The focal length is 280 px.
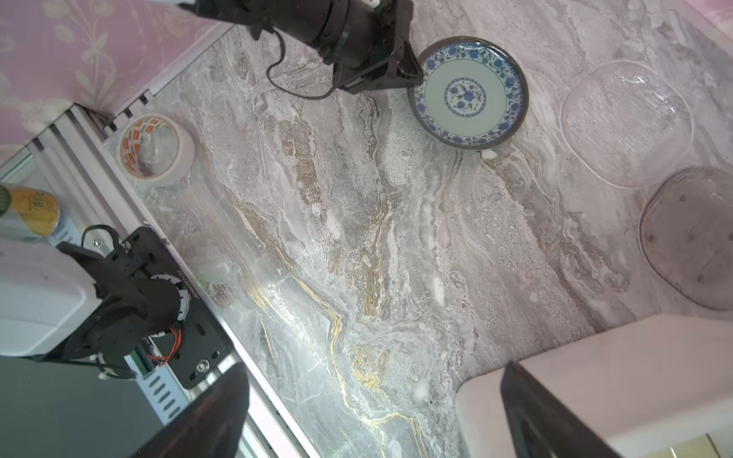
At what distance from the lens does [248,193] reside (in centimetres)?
37.7

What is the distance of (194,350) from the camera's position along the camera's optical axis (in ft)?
1.151

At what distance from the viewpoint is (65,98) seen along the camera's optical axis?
1.316 feet

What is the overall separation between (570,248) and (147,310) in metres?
0.484

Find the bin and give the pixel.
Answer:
(618,351)

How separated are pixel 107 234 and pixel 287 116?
0.932 feet

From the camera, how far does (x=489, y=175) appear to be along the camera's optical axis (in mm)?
355

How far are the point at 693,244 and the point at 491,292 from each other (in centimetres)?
24.7

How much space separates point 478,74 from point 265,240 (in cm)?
34.5

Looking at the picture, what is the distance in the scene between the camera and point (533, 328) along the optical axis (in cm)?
33.2

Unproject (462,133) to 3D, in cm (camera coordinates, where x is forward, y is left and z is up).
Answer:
(35.1, -12.3, 11.5)

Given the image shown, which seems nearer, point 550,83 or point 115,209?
point 550,83

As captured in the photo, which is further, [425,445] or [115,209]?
[115,209]

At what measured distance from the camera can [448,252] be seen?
1.145 ft

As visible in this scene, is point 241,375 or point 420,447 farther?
point 420,447

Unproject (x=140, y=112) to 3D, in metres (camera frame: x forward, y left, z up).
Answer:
(0.403, 0.327, 0.158)

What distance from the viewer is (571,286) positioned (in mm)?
334

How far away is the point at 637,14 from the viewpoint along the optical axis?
361 millimetres
